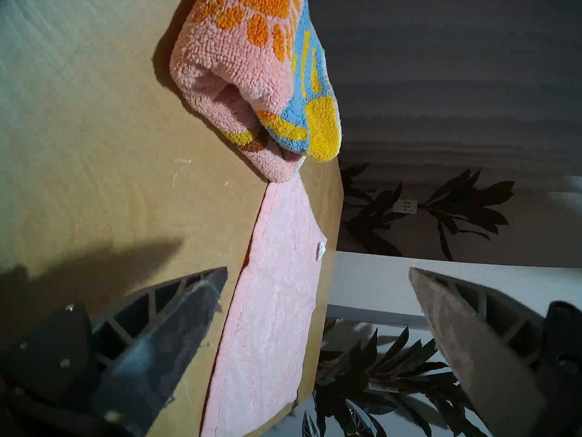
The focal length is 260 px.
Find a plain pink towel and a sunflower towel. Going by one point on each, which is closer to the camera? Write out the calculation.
Plain pink towel: pixel (271, 315), depth ≈ 32.1 cm
Sunflower towel: pixel (260, 56), depth ≈ 14.0 cm
Comparison: 14.0 < 32.1
Answer: sunflower towel
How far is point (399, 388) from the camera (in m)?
1.018
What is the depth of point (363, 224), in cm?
144.9
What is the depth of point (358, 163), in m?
1.532
